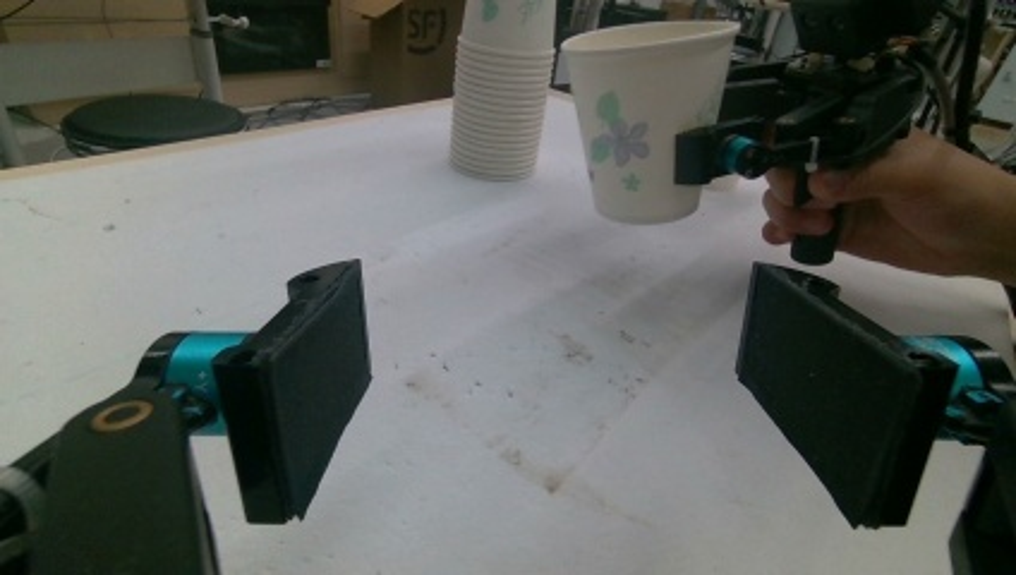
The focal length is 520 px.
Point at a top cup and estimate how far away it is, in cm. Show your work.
Location: (506, 25)
Edges: (463, 26), (552, 26)
Span in the image = 552 − 463 = 89 px
True span ≈ 6.2 cm
Depth = focal length × true span / span in the image = 520 × 6.2 / 89 = 36.2 cm
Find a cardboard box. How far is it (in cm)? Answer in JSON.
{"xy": [413, 25], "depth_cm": 243.2}
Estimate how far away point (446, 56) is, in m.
2.596
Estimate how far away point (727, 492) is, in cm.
18.7
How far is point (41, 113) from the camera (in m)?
1.686
